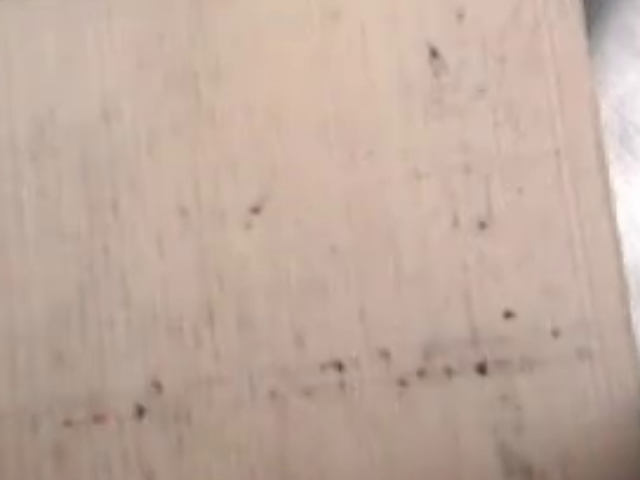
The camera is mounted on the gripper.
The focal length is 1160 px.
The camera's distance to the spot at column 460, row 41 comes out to 4 inches.
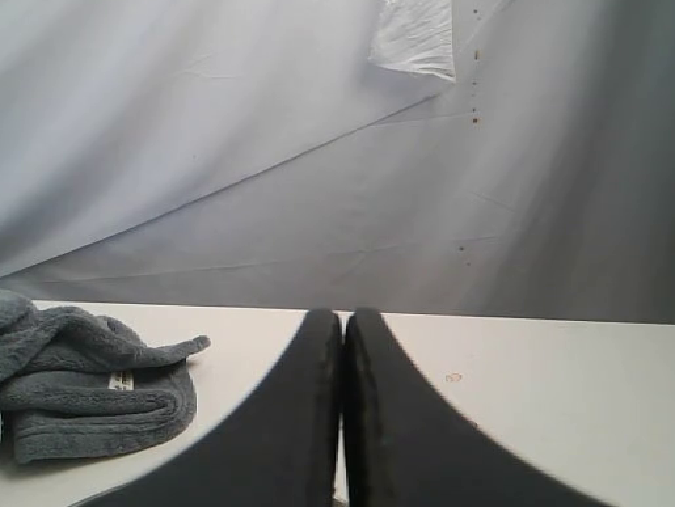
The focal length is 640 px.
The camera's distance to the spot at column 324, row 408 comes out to 3 inches.
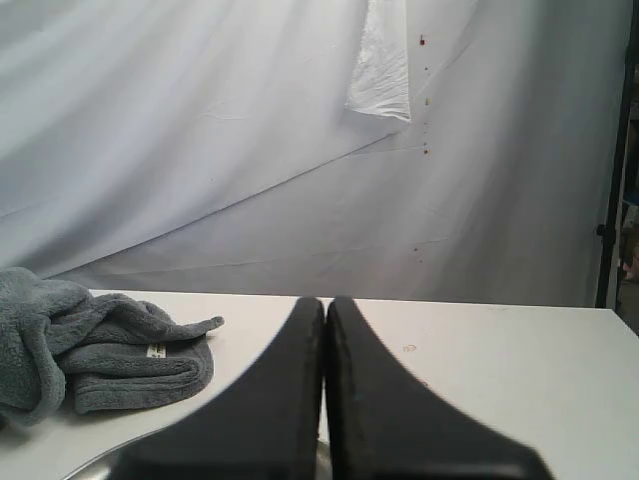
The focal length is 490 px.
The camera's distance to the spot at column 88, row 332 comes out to 19 inches.
